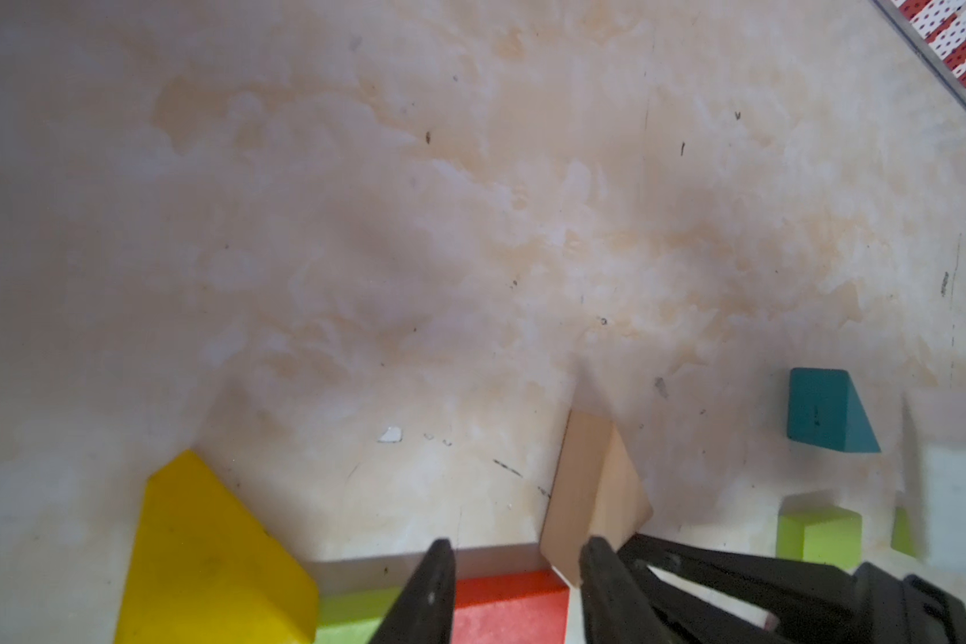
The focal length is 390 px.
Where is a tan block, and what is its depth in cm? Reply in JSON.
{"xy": [600, 505], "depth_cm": 14.2}
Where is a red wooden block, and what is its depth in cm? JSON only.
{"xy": [512, 610], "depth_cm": 14.1}
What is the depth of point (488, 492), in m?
0.153
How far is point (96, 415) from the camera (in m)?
0.106
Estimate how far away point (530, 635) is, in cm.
14.5
